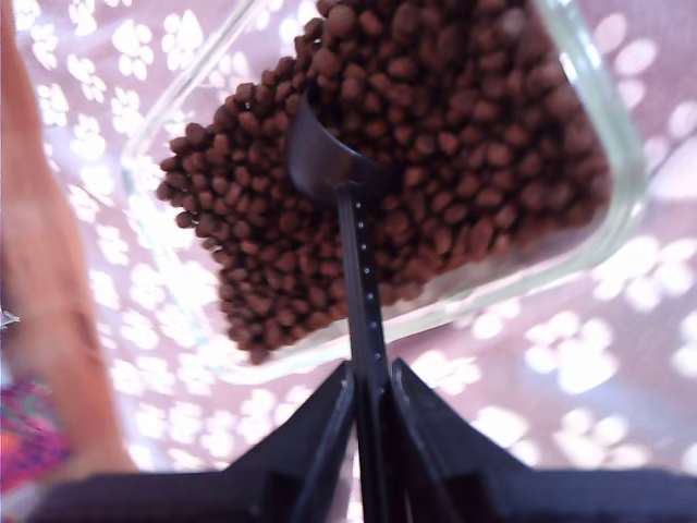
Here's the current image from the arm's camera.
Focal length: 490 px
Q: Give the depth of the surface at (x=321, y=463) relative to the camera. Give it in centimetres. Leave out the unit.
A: 8.5
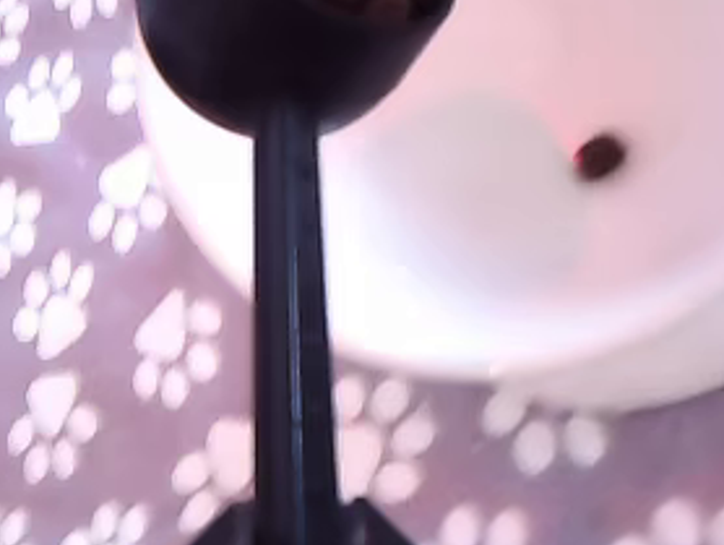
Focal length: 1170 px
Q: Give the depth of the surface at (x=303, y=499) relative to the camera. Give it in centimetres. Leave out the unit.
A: 12.0
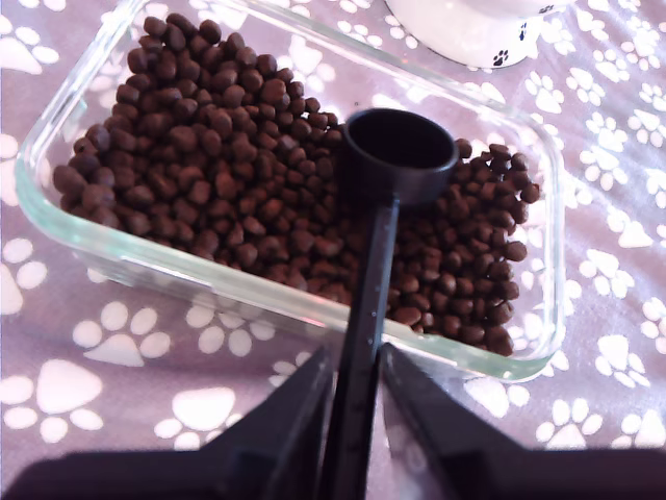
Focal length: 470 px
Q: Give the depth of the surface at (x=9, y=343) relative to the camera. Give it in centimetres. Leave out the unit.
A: 16.3
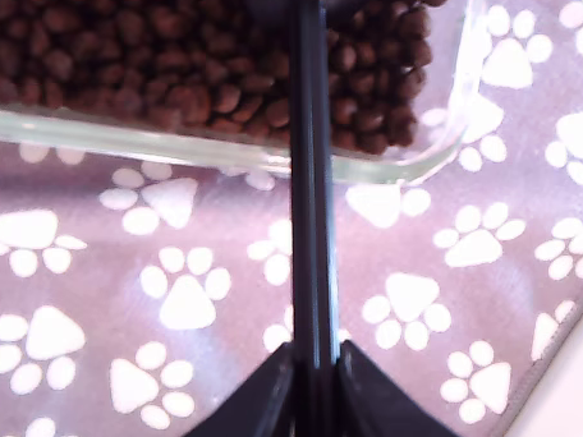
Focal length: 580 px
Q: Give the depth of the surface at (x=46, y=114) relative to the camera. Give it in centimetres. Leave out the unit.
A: 16.4
